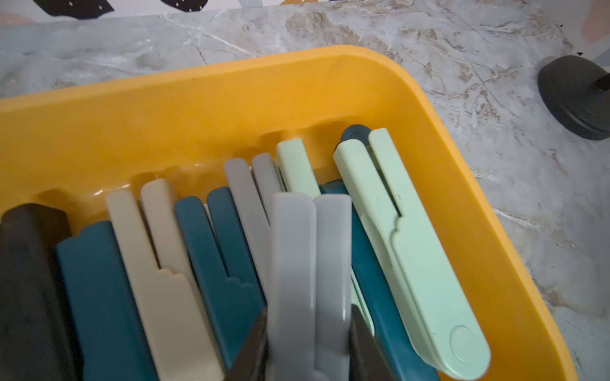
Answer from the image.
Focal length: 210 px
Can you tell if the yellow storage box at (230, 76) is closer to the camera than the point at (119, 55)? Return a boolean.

true

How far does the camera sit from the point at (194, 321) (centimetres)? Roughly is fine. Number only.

12

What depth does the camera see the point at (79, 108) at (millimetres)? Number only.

105

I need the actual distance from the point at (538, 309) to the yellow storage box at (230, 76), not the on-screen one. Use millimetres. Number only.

201

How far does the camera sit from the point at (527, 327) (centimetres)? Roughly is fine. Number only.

11

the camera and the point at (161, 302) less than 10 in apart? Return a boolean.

true

